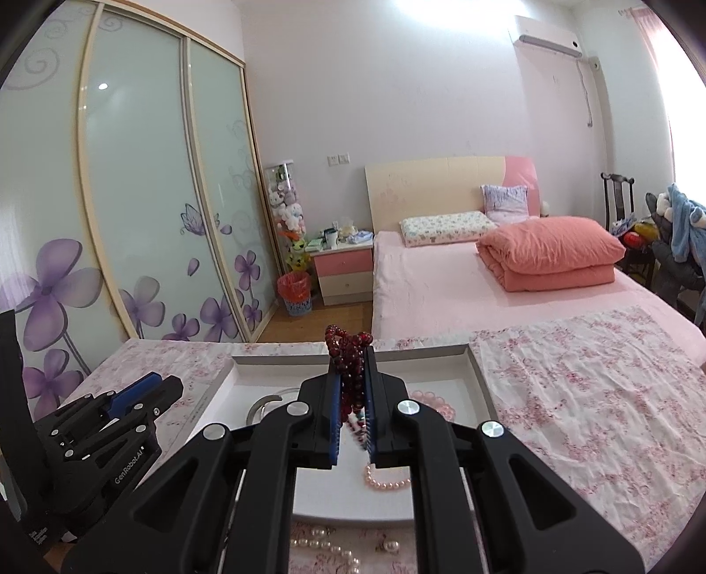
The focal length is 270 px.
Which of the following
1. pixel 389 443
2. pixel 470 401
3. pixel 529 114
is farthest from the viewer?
pixel 529 114

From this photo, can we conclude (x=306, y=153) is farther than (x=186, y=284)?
Yes

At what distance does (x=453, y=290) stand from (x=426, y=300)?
150 mm

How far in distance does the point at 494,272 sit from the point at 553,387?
3.575ft

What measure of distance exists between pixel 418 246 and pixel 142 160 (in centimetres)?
170.0

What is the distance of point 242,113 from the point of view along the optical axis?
5.947 feet

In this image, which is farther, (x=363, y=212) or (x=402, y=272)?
(x=363, y=212)

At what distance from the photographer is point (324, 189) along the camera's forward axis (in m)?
2.16

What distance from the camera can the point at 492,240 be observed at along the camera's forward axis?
4.033 ft

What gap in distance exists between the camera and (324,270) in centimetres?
206.7

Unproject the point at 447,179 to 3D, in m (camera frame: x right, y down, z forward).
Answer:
(0.758, -0.855, 1.965)

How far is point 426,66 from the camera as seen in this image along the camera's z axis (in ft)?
5.38

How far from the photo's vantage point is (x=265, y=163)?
2.11 m

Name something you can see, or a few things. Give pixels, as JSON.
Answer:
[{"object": "cloth", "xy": [595, 397]}, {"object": "red strand", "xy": [348, 353]}]

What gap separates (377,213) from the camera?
212.7cm

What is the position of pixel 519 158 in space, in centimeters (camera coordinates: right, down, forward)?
(142.5, -109.5, 181.6)

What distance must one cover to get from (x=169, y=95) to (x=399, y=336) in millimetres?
1741

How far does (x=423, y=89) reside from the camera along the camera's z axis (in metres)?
1.74
